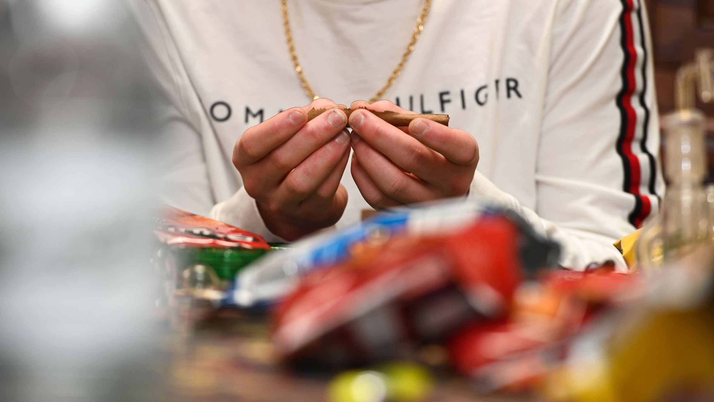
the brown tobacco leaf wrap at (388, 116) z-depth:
71.4 cm
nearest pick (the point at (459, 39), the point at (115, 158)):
The point at (115, 158)
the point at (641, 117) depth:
103.5 cm
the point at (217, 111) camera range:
104.2 cm
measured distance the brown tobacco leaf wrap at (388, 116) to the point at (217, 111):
37.4 cm
